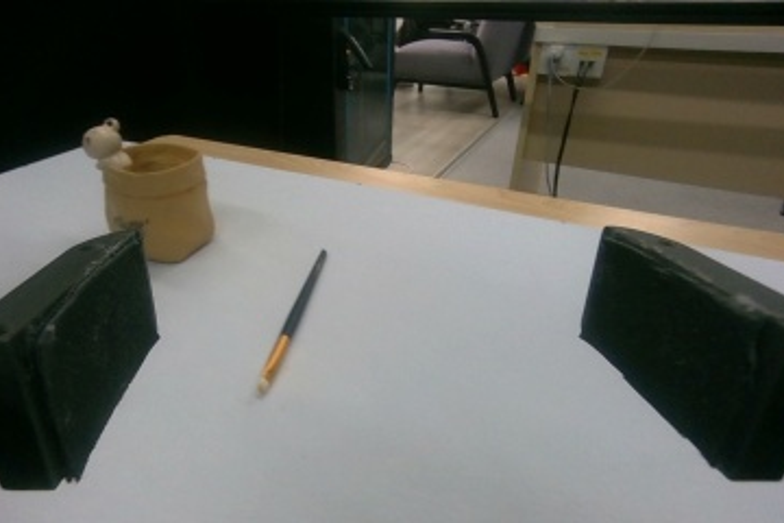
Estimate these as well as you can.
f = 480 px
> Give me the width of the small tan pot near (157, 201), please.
My estimate is 0.079 m.
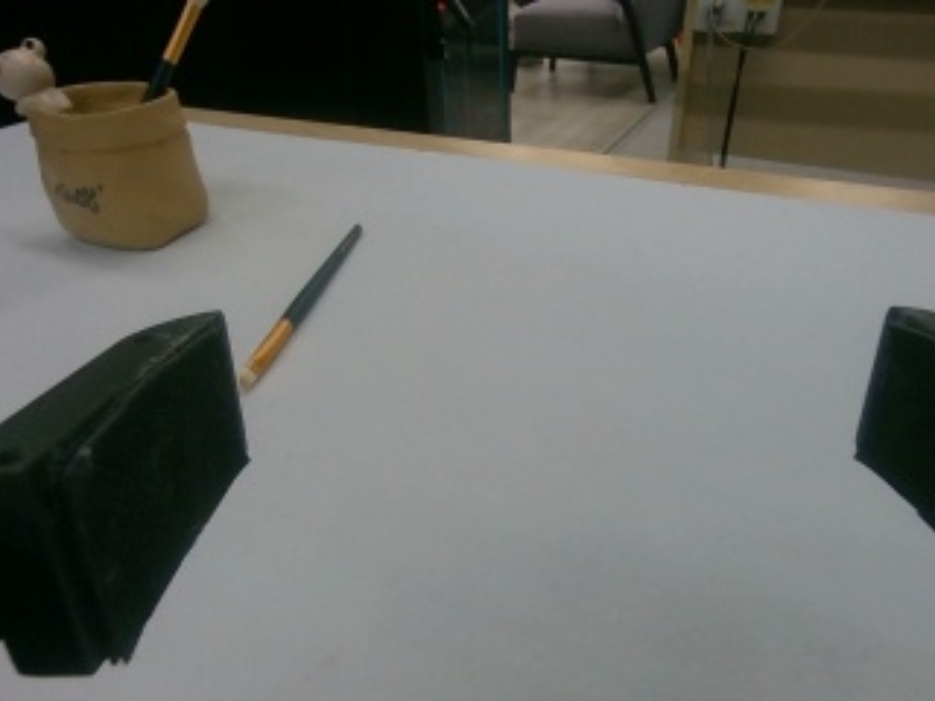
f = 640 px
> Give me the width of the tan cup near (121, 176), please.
My estimate is 0.081 m.
